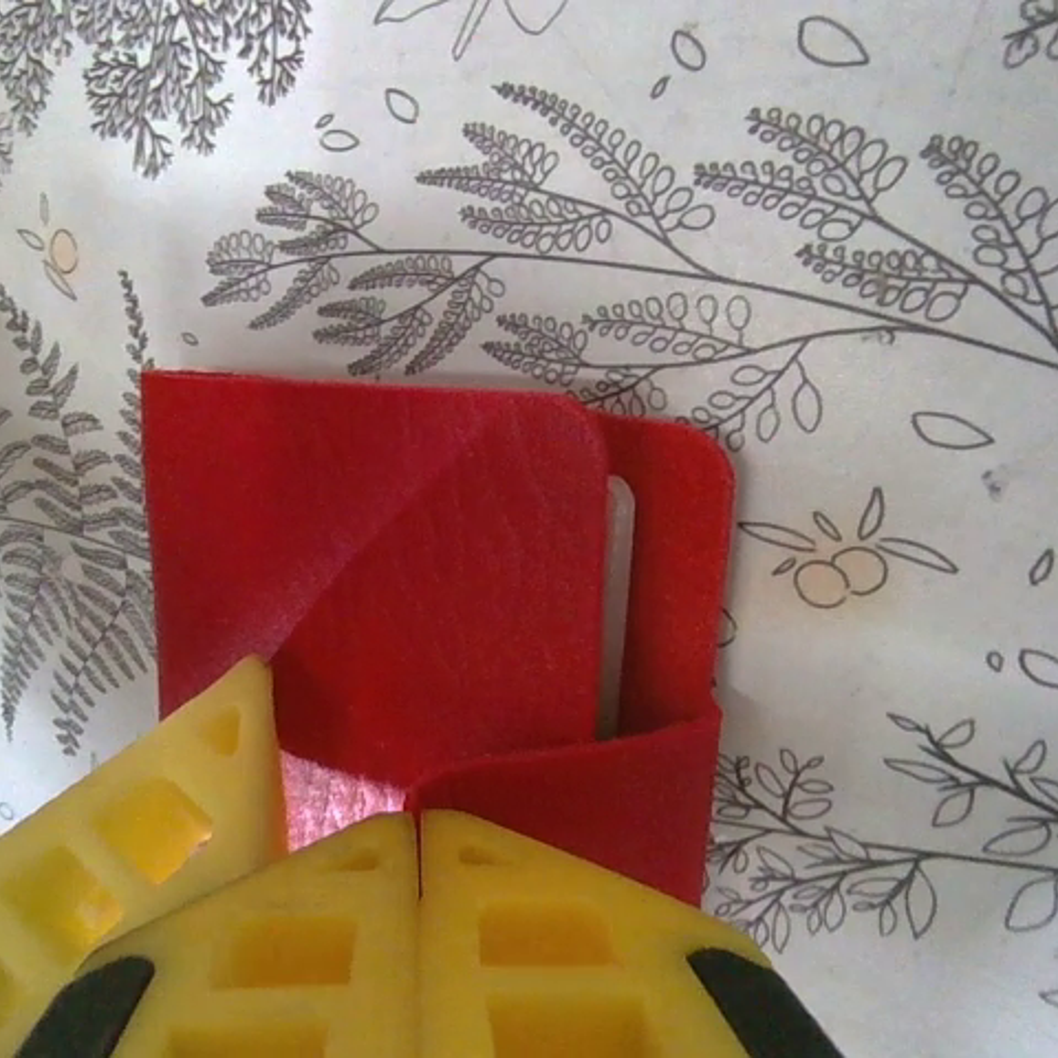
[request] What's the actual width across the red card holder?
(1) 4.5cm
(2) 7.7cm
[reply] (1)
[request] How far is the red card holder from me, looking through this camera?
(1) 10.1cm
(2) 20.8cm
[reply] (1)
